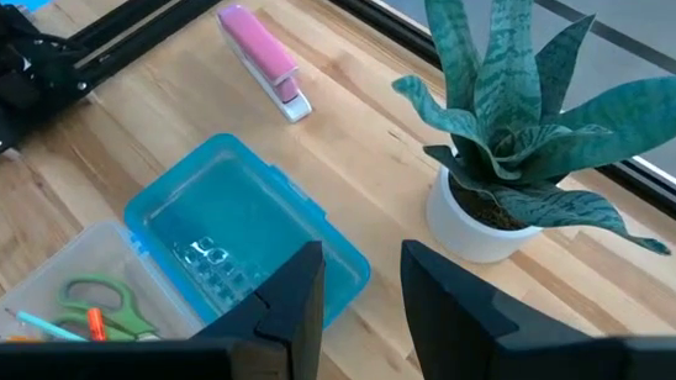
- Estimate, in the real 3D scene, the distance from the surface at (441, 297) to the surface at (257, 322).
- around 35 millimetres
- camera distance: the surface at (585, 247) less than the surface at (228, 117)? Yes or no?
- yes
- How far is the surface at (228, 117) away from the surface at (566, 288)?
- around 386 millimetres
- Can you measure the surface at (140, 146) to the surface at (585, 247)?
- around 472 millimetres
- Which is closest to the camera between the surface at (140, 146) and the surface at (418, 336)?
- the surface at (418, 336)
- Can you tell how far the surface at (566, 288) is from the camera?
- around 364 millimetres
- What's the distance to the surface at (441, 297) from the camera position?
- around 77 millimetres
